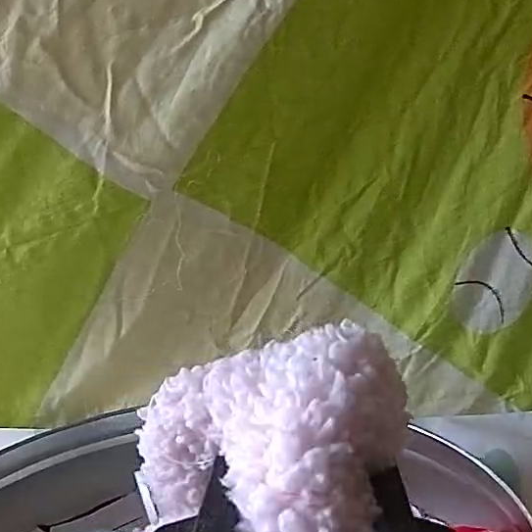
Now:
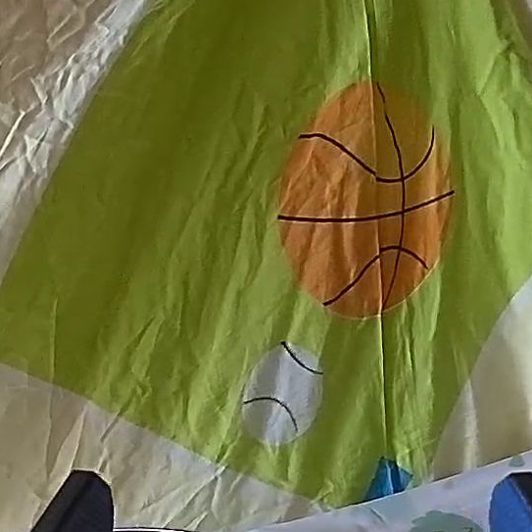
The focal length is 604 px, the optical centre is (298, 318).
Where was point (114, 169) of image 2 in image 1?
[355, 14]
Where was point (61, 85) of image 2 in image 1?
out of view
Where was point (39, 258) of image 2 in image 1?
[261, 97]
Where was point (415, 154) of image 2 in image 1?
out of view
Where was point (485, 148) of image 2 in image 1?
out of view
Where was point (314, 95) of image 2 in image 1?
out of view
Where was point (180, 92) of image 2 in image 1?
out of view
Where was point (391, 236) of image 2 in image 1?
out of view
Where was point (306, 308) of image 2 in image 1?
out of view
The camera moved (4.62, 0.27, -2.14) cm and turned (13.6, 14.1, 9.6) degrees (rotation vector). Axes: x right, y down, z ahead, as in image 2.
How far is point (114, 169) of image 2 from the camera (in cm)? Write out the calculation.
Match in image 1: (355, 14)
Lens distortion: too large to triangulate
Estimated depth ≈ 37.0 cm
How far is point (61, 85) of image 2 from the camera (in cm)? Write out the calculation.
Match in image 1: out of view, so can't triangulate
Estimated depth ≈ 34.6 cm
